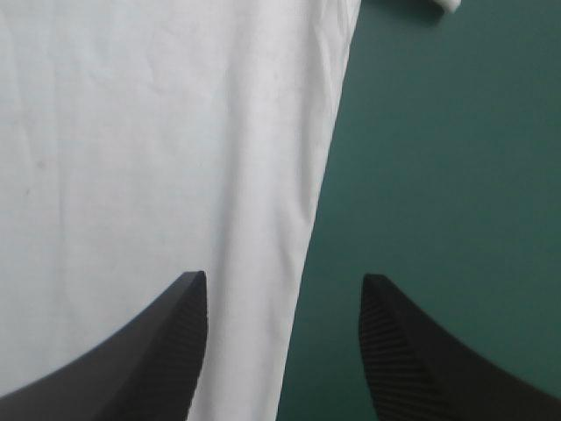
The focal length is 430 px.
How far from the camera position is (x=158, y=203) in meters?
0.232

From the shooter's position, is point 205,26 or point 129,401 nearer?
point 129,401

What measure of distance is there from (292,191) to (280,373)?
0.329ft

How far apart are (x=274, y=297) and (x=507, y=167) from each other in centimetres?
15.2

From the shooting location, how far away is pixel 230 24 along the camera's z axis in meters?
0.234

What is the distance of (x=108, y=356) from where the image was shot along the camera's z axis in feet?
0.254

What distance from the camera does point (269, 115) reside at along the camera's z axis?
0.238 meters

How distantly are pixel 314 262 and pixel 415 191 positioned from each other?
70 mm

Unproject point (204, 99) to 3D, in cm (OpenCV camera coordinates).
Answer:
(-4.0, -4.9, 23.4)

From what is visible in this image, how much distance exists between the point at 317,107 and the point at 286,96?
0.061 ft

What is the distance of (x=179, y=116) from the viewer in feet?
0.764

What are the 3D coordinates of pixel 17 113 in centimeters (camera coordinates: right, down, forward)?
(-13.5, -3.9, 22.4)

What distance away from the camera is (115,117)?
0.752ft

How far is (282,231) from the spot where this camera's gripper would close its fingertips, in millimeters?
117

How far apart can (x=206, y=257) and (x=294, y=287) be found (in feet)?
0.168

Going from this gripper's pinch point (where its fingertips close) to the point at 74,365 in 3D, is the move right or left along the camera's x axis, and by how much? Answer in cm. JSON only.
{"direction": "left", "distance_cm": 3.6}

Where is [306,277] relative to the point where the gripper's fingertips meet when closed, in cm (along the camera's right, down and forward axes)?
(1.4, 1.7, 11.9)

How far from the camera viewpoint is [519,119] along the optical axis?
0.252 metres

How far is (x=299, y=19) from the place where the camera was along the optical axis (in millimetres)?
238

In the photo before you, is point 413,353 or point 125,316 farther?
point 125,316

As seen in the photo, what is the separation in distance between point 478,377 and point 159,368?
5.5 centimetres

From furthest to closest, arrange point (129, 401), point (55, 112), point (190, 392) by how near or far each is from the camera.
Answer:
1. point (55, 112)
2. point (190, 392)
3. point (129, 401)

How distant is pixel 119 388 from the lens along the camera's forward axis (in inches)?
2.63

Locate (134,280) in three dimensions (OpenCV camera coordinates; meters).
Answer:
(-0.077, 0.048, 0.232)

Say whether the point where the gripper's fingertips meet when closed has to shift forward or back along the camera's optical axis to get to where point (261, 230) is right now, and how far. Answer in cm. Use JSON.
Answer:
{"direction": "forward", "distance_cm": 11.6}

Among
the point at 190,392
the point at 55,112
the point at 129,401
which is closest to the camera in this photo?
the point at 129,401

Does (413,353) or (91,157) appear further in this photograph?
(91,157)
